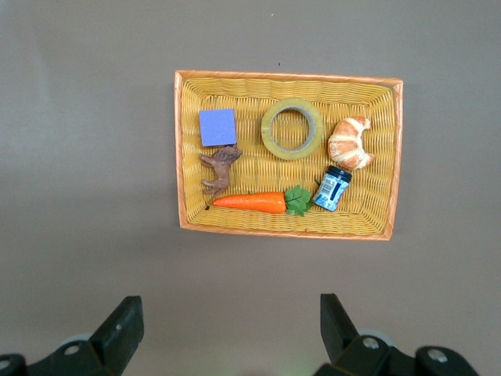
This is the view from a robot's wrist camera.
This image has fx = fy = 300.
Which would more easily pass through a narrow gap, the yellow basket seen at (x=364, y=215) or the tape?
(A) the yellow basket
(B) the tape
(B) the tape

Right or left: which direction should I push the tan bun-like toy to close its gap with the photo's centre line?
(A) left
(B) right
(A) left

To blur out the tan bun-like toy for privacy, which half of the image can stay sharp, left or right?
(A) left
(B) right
(A) left

